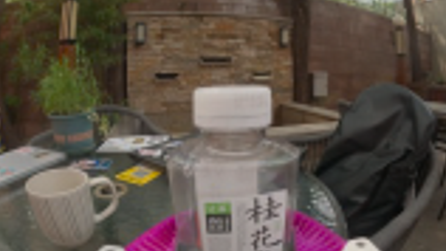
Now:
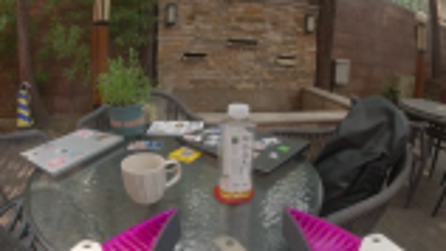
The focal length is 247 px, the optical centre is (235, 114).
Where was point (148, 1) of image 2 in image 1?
[116, 18]
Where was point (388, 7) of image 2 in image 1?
[363, 15]
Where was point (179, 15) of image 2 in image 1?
[148, 34]
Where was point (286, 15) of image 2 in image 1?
[259, 29]
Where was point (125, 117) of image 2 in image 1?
[70, 129]
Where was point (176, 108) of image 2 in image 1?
[141, 125]
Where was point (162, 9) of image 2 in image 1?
[131, 28]
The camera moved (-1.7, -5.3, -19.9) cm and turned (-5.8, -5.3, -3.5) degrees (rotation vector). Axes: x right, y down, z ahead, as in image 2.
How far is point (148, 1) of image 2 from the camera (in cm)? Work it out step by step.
In image 1: (116, 18)
Lens distortion: too large to triangulate
Depth by eye ≈ 272.9 cm
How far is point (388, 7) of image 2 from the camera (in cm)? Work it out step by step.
In image 1: (363, 15)
Lens distortion: too large to triangulate
Depth by eye ≈ 384.3 cm
